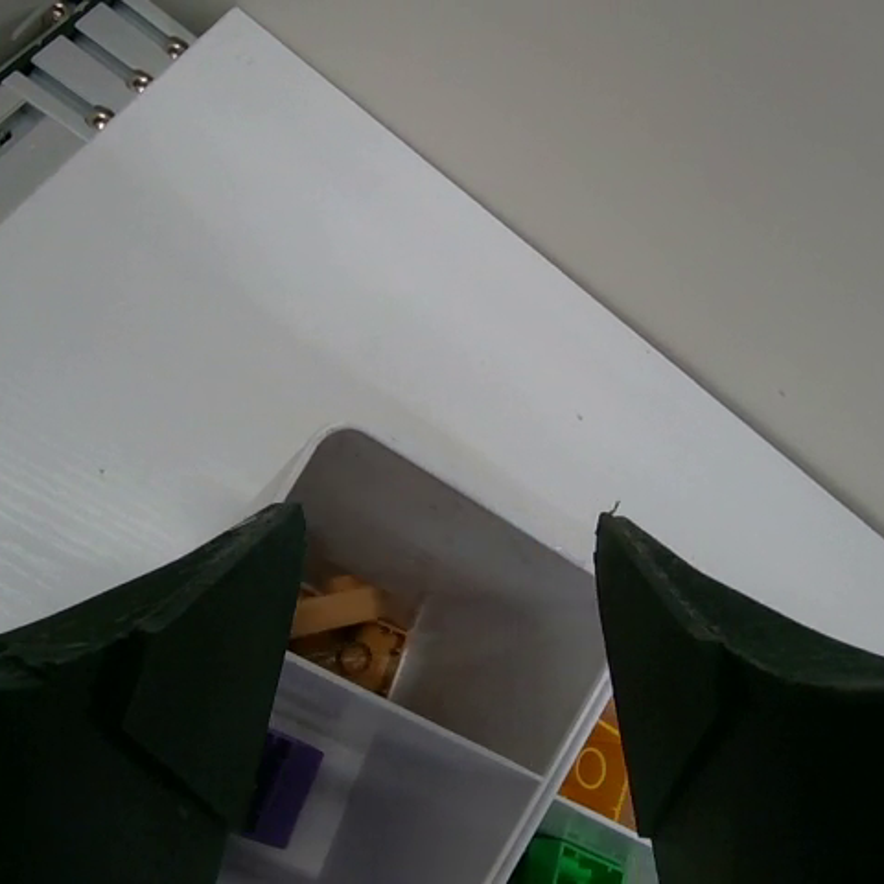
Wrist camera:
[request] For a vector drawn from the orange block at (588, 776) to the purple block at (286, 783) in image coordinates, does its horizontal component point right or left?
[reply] Left.
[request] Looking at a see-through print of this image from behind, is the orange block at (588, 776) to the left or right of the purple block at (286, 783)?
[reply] Left.
